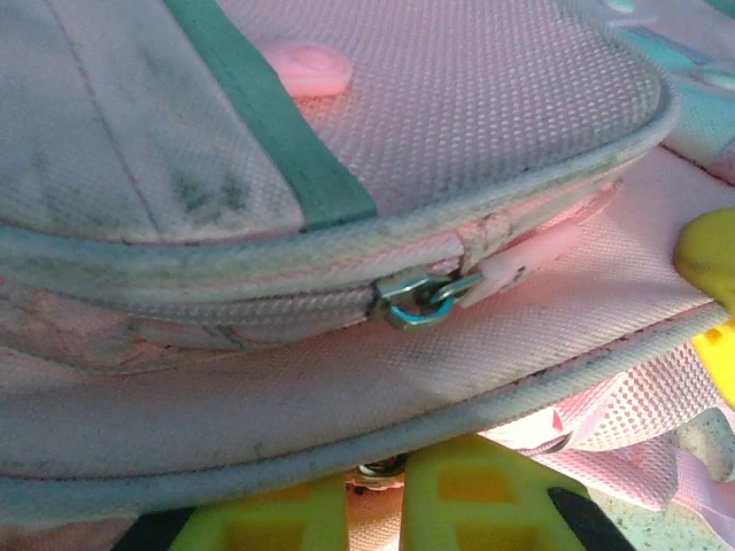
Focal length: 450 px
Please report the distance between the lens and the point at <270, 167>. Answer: 0.065 metres from the camera.
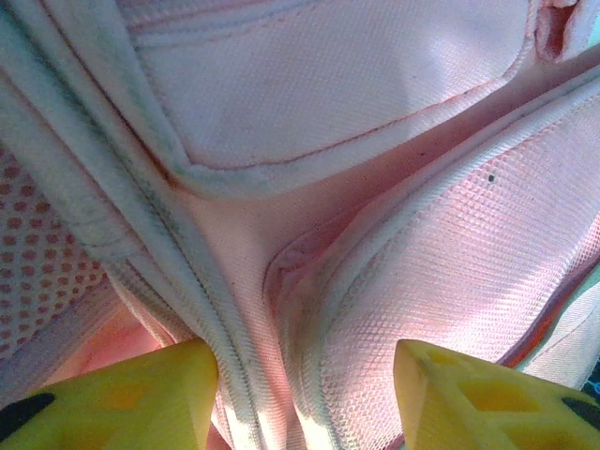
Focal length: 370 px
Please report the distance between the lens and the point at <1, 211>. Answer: 0.071 metres from the camera.
